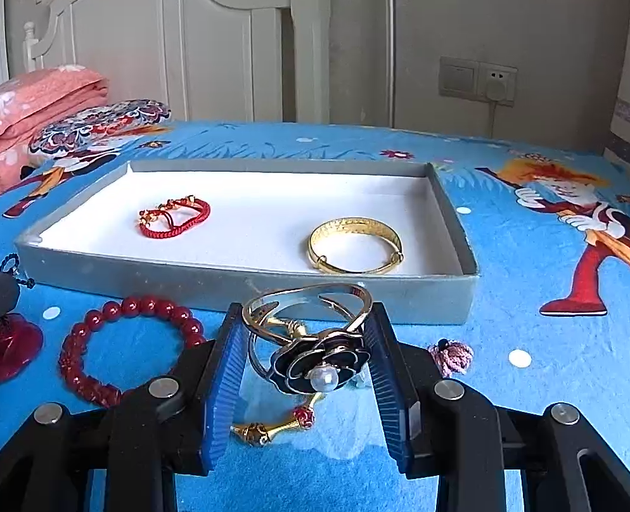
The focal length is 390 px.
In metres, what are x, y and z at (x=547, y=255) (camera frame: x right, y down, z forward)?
(0.174, 0.003, 0.257)

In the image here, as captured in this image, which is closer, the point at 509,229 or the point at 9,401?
the point at 9,401

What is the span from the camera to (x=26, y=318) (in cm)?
19.8

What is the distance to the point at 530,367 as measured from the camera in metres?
0.17

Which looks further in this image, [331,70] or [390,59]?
[331,70]

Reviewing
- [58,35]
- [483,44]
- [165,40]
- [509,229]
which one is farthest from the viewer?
[58,35]

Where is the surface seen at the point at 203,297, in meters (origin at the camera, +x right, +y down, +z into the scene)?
(-0.061, 0.023, 0.208)

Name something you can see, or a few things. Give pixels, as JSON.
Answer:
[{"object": "gold chain bracelet", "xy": [269, 428]}]

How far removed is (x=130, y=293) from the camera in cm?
21.6

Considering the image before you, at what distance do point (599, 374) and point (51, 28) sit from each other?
1.92 m

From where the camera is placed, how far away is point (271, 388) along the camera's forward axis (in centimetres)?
17.0

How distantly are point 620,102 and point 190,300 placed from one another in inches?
27.06

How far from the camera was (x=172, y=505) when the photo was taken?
0.05 meters

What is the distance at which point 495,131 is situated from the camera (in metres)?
0.78

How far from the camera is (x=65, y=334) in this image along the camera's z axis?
7.55 inches

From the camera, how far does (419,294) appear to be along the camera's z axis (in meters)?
0.19

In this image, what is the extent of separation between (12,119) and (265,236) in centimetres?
107.4
